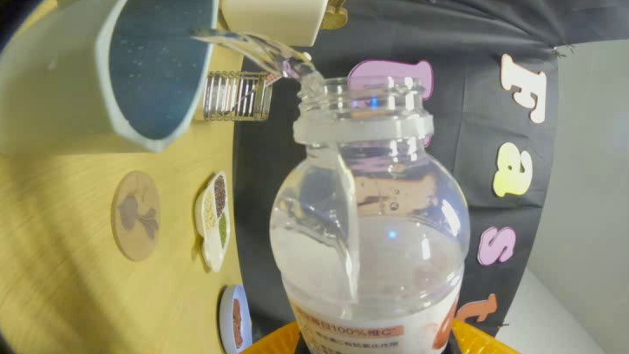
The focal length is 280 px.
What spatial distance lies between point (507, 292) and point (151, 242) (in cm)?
151.0

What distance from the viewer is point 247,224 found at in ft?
2.54

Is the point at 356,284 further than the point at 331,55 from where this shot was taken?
No

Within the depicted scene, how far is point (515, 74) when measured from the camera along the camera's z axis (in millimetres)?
919

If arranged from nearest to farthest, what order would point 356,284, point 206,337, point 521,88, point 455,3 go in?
point 356,284 → point 206,337 → point 455,3 → point 521,88

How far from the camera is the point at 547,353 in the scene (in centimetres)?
82.2

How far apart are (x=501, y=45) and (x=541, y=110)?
0.41 meters

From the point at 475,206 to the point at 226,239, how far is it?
2.936 feet

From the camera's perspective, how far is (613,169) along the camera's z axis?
32.02 inches

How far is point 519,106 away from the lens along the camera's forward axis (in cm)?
94.1

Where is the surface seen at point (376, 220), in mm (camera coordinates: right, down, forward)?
(16, 13, 72)

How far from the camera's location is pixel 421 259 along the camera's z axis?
70 millimetres

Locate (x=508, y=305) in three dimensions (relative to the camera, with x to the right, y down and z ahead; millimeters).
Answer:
(994, 779, 1094)

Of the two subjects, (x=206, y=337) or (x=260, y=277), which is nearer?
(x=206, y=337)

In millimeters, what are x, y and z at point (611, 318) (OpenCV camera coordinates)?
(1579, 879, 696)

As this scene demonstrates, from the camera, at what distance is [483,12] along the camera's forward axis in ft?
2.59

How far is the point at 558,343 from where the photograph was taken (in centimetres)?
85.4

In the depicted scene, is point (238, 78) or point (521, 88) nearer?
point (238, 78)

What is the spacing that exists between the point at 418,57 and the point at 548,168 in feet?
2.98

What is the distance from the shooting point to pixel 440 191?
0.08m

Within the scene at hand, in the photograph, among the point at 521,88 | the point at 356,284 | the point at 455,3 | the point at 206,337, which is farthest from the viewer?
the point at 521,88

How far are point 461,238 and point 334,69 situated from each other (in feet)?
2.63

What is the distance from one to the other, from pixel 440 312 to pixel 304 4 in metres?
0.39
